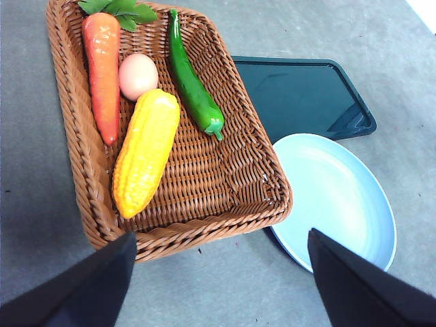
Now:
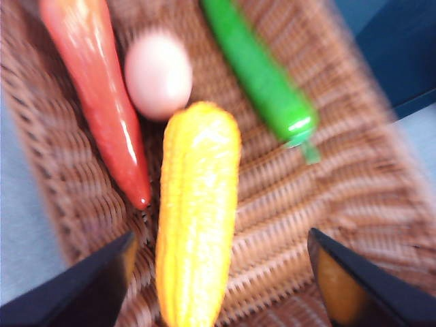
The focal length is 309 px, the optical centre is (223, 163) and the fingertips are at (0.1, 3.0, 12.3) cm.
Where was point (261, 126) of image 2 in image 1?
[194, 126]
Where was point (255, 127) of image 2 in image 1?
[190, 125]
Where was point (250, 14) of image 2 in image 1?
[196, 69]
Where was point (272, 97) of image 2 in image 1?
[202, 104]
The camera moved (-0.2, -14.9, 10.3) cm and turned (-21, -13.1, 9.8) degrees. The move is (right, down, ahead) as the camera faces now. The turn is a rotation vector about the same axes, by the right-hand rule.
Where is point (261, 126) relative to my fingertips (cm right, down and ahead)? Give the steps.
In image 1: (194, 126)
Lens distortion: small
Corrected for the turn = (194, 126) rotated by (21, 13.1, -9.8) degrees = (249, 0)
Disparity in y = 0 - 126 = -126 px
Pixels from centre = 0 - 163 = -163 px
Depth = (focal length * move down - pixels from centre * move ahead) / disparity = (309 * (-14.9) - (-163) * 10.3) / (-126) = (-4604.1 - (-1678.9)) / (-126) = -2925.2 / (-126) = 23.2 cm
Right of the camera = (x - centre x) * depth / focal length = (261 - 223) * 23.2 / 309 = 2.9 cm
Down from the camera = (y - centre y) * depth / focal length = (126 - 163) * 23.2 / 309 = -2.8 cm
Offset = (right, down, depth) - fingertips = (2.9, -2.8, 23.2) - (0.1, 3.0, 12.3) = (2.8, -5.8, 10.9) cm
Between the fingers? no
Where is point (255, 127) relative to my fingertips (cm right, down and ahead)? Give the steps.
In image 1: (190, 125)
Lens distortion: small
Corrected for the turn = (190, 125) rotated by (21, 13.1, -9.8) degrees = (244, 0)
Disparity in y = 0 - 127 = -127 px
Pixels from centre = 0 - 163 = -163 px
Depth = (focal length * move down - pixels from centre * move ahead) / disparity = (309 * (-14.9) - (-163) * 10.3) / (-127) = (-4604.1 - (-1678.9)) / (-127) = -2925.2 / (-127) = 23.0 cm
Right of the camera = (x - centre x) * depth / focal length = (255 - 223) * 23.0 / 309 = 2.4 cm
Down from the camera = (y - centre y) * depth / focal length = (127 - 163) * 23.0 / 309 = -2.7 cm
Offset = (right, down, depth) - fingertips = (2.4, -2.7, 23.0) - (0.1, 3.0, 12.3) = (2.3, -5.7, 10.7) cm
Between the fingers? no
